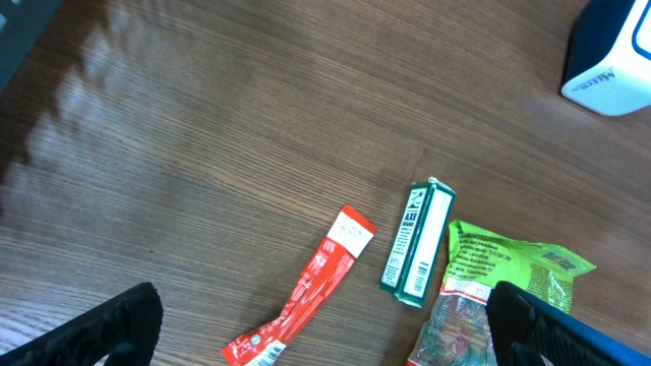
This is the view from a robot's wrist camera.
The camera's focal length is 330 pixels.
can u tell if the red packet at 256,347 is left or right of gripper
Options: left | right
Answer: left
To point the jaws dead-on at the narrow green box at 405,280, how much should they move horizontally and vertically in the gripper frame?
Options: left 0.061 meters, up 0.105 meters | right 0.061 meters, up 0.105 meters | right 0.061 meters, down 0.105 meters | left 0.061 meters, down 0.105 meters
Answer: right 0.061 meters, down 0.105 meters
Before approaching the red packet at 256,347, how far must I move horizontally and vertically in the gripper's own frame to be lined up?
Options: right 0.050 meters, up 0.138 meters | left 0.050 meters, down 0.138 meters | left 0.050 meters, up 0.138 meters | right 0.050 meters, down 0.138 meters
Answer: left 0.050 meters, down 0.138 meters
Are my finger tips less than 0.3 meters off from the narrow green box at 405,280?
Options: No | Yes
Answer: Yes
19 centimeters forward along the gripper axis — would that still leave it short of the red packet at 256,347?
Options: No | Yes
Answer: No
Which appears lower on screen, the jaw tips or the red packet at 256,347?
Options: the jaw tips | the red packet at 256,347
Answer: the red packet at 256,347
